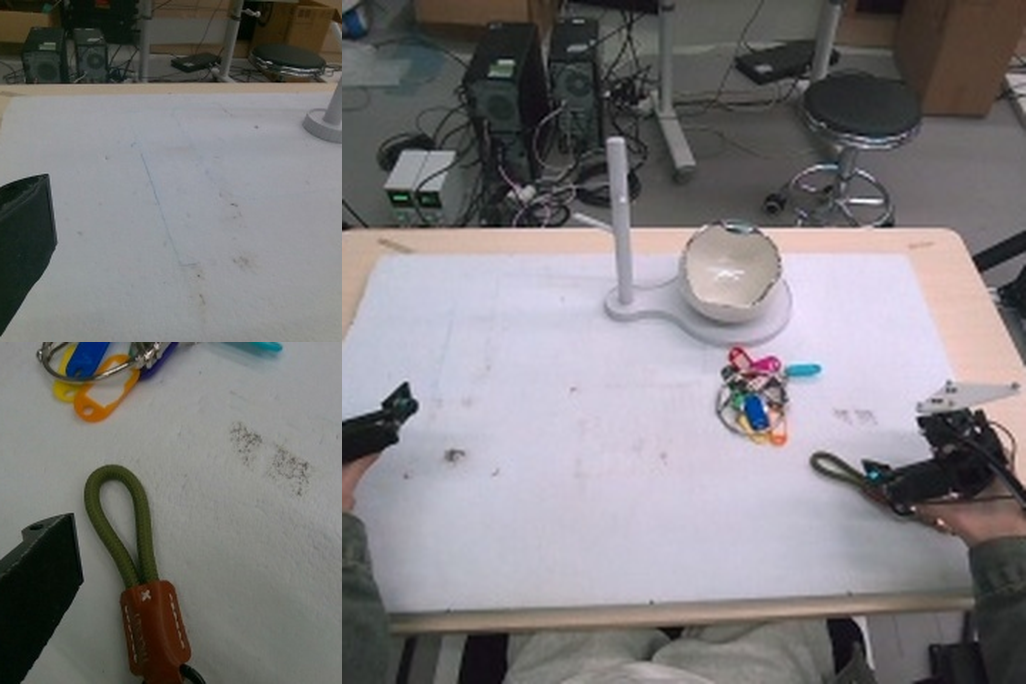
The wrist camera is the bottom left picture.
Can you estimate how far the surface at (140, 429) is from the white mat at pixel (319, 577)?
(A) 7.0 inches (B) 4.7 inches
=> (B) 4.7 inches
How much further from the lens than the white mat at pixel (319, 577) is the surface at (225, 441)?
(A) 1.3 inches (B) 0.7 inches
=> (A) 1.3 inches
Could you check if the surface at (140, 429) is closer to the camera than 3 inches?
(A) Yes (B) No
=> (B) No
Give the 3D distance separating the surface at (85, 365) and the surface at (262, 382).
(A) 1.6 inches (B) 6.8 inches (C) 2.5 inches (D) 4.2 inches
=> (D) 4.2 inches
From the camera's viewpoint, is the surface at (85, 365) closer in than the surface at (158, 616)?
(A) No (B) Yes
=> (A) No
does the surface at (180, 388) exceed 10 inches in distance from the camera
(A) Yes (B) No
=> (B) No
How far is the surface at (32, 470) from the surface at (225, 441)?
(A) 4.1 inches (B) 2.7 inches
=> (A) 4.1 inches
